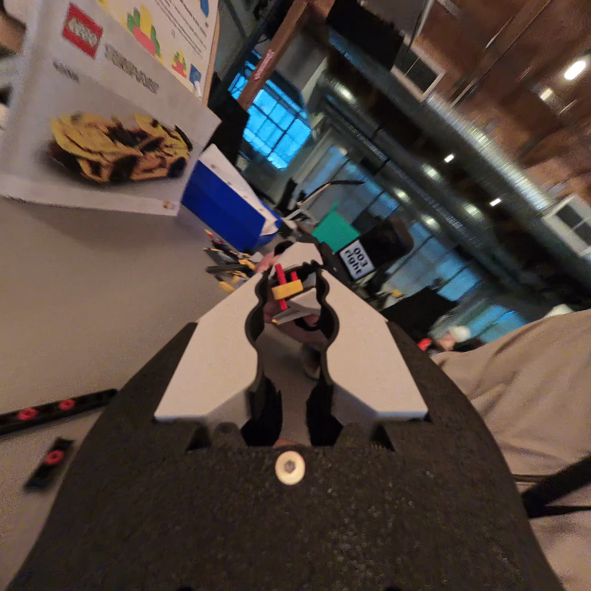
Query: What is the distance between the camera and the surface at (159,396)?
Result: Approximately 2.6 inches.
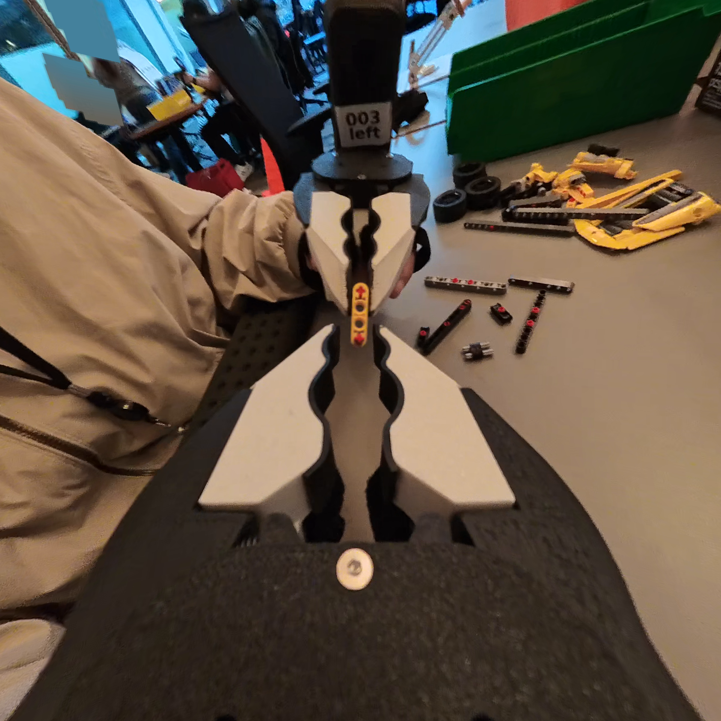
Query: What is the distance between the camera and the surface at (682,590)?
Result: Approximately 5.9 inches.
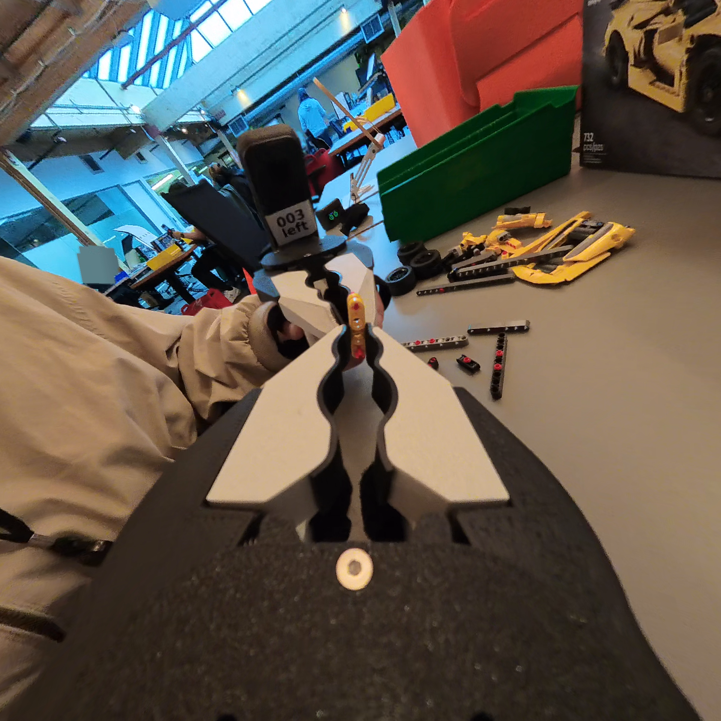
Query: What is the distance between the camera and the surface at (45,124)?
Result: Approximately 169.3 inches.
